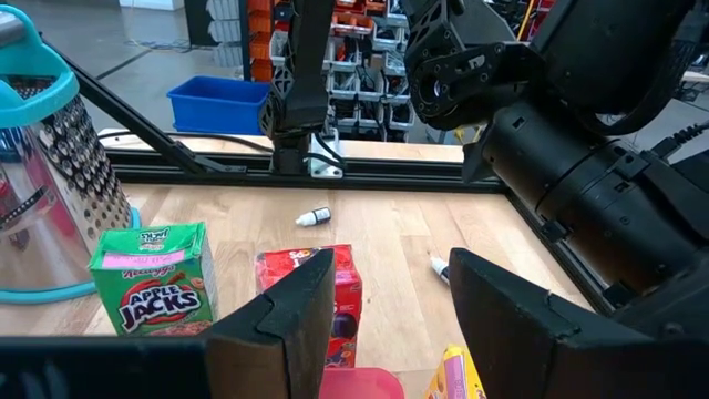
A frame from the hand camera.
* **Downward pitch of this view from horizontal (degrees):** 35
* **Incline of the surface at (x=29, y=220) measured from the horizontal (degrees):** 90
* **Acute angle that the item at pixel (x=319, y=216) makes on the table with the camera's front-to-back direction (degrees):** 65
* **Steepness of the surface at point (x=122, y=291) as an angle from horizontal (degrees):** 88
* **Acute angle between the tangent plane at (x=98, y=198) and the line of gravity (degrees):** 7
